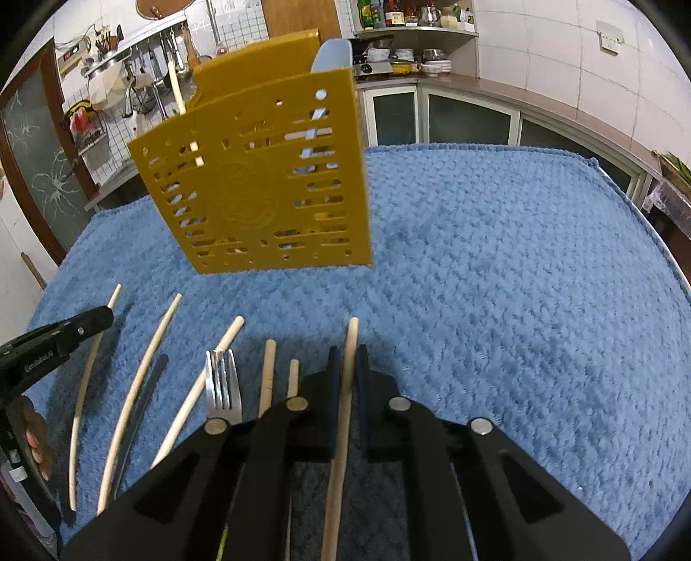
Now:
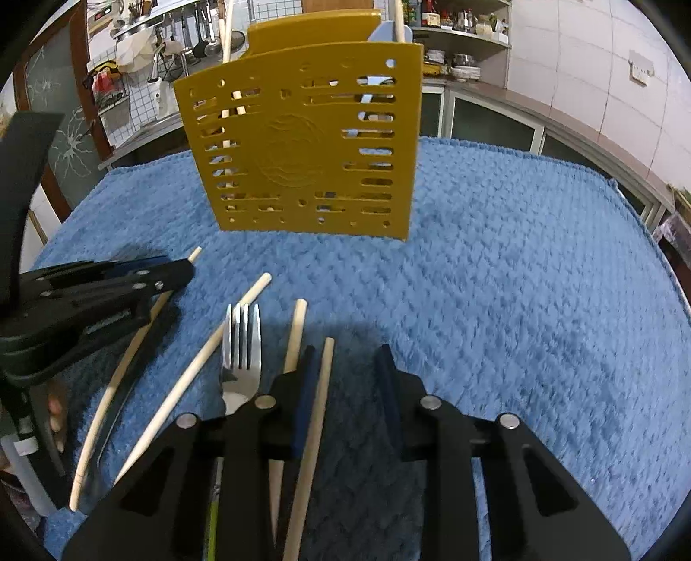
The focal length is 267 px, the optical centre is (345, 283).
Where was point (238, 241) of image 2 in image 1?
[213, 284]
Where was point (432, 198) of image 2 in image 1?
[398, 214]
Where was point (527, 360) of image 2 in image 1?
[499, 377]
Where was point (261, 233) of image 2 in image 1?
[233, 274]
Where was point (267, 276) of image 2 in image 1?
[239, 319]
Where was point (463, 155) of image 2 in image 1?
[432, 159]
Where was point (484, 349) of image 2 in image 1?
[453, 371]
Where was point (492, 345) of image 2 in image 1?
[460, 366]
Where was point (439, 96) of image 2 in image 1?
[411, 95]
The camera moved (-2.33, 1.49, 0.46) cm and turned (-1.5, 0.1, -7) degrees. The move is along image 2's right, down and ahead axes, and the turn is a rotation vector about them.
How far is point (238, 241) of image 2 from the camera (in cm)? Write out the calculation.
Match in image 1: (213, 284)
Lens distortion: too large to triangulate
Depth ~ 19.0 cm
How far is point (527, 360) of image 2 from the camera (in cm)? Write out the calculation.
Match in image 1: (499, 377)
Lens distortion: too large to triangulate
Depth ~ 11.8 cm
